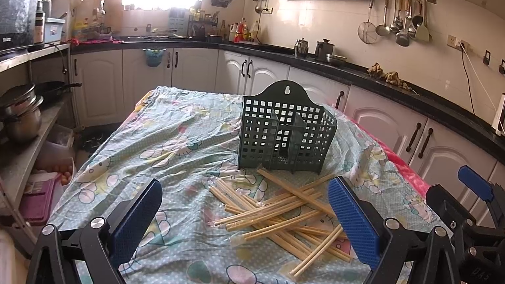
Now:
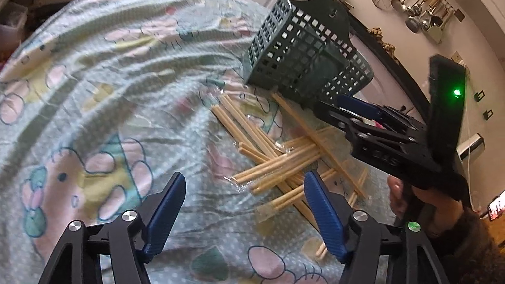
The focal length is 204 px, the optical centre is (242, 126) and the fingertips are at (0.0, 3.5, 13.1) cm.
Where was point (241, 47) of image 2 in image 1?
[237, 142]
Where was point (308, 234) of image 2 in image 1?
[284, 260]
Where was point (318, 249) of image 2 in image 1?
[293, 269]
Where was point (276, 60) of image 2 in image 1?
[253, 145]
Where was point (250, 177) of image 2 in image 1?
[226, 220]
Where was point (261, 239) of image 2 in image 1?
[239, 261]
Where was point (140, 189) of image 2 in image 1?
[162, 232]
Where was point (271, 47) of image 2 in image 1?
[244, 138]
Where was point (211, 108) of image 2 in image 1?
[209, 188]
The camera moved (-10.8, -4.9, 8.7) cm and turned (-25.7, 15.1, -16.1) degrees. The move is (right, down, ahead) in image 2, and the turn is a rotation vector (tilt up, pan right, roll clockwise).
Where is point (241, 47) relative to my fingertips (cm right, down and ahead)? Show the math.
Same point in image 1: (237, 142)
Lens distortion: small
Without the rotation = (237, 142) rotated by (25.7, -15.1, 16.1) degrees = (188, 35)
Shift in x = 188 - 241 = -53 px
Pixels from centre = 188 - 242 = -54 px
Depth = (focal length * move right - pixels from centre * move ahead) / shift = (204 * (-10.8) - (-54) * 8.7) / (-53) = (-2203.2 - (-469.8)) / (-53) = -1733.4 / (-53) = 32.7 cm
Right of the camera ≈ 0.0 cm
Down from the camera ≈ -13.3 cm
From the fingertips = (right, down, depth) - fingertips = (0.0, -13.3, 32.7) - (0.0, 3.5, 13.1) = (0.0, -16.8, 19.6) cm
Between the fingers? no
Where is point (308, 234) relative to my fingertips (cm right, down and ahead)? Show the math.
Same point in image 1: (284, 260)
Lens distortion: too large to triangulate
Depth by eye ≈ 17.3 cm
Right of the camera ≈ 6.5 cm
Down from the camera ≈ 10.7 cm
From the fingertips = (right, down, depth) - fingertips = (6.5, 10.7, 17.3) - (0.0, 3.5, 13.1) = (6.5, 7.2, 4.2) cm
Between the fingers? no
